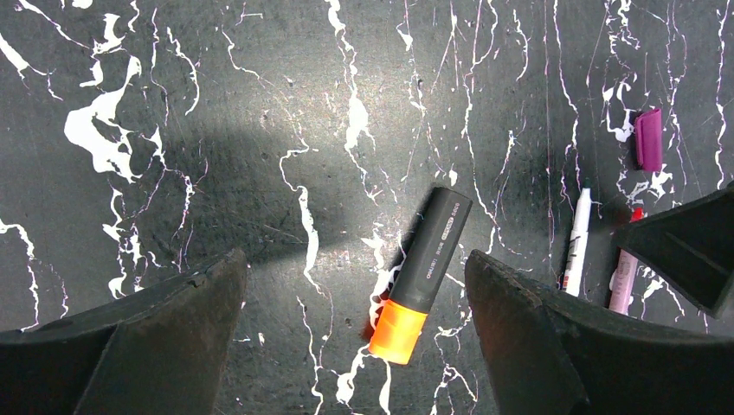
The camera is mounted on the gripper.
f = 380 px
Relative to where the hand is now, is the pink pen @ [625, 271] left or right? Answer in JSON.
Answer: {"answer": "right"}
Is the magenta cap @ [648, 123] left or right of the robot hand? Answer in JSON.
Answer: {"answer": "right"}
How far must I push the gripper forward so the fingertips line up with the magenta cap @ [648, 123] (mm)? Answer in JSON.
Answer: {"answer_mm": 123}
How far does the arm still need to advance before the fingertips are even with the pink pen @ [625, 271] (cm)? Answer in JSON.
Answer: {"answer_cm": 5.9}
